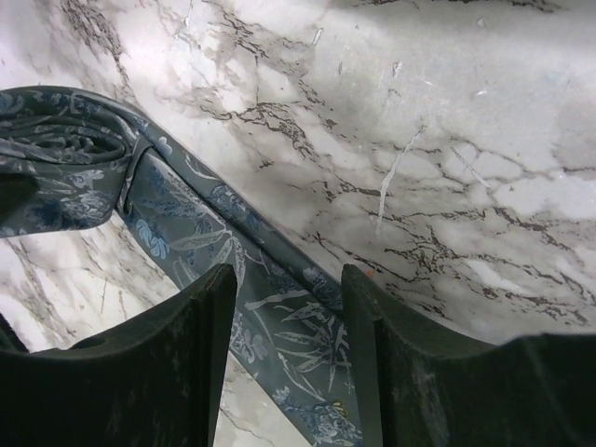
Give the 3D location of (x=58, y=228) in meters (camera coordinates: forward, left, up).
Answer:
(0.193, 0.130, -0.001)

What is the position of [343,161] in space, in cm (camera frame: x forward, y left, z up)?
(14.6, -1.7, 2.6)

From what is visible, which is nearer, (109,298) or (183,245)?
(183,245)

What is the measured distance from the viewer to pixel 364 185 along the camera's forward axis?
143 mm

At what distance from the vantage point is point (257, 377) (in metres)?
0.17

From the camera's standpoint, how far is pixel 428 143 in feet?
0.42

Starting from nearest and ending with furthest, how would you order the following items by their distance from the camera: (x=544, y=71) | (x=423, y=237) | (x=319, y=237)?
1. (x=544, y=71)
2. (x=423, y=237)
3. (x=319, y=237)

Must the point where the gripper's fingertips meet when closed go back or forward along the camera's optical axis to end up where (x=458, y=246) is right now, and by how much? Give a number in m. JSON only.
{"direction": "back", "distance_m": 0.021}

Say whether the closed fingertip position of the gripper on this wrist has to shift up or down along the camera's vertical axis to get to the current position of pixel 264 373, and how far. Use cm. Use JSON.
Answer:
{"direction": "down", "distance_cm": 5.0}

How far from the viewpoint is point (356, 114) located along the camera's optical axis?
0.460 ft

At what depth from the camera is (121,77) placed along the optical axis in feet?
0.69

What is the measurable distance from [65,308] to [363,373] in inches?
11.10

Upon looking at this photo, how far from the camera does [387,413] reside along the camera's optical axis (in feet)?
0.23

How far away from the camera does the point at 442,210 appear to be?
0.13 metres

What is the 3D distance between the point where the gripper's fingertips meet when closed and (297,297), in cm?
1.7

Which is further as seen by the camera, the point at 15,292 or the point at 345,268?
the point at 15,292

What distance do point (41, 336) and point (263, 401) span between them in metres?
0.25

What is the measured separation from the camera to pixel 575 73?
0.10 meters

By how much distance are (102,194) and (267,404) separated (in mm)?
140

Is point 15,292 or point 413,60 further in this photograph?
point 15,292

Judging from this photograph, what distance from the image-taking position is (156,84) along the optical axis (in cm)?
19.5

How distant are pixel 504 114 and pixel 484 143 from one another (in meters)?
0.01

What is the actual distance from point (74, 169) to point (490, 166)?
179 millimetres

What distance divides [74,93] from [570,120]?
8.40 inches

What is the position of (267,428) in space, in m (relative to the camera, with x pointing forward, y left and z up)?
(0.192, 0.018, -0.107)

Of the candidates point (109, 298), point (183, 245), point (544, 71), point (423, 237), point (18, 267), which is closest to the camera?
point (544, 71)

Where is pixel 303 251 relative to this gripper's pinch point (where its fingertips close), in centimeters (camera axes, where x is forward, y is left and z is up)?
(1.4, -0.7, 0.8)
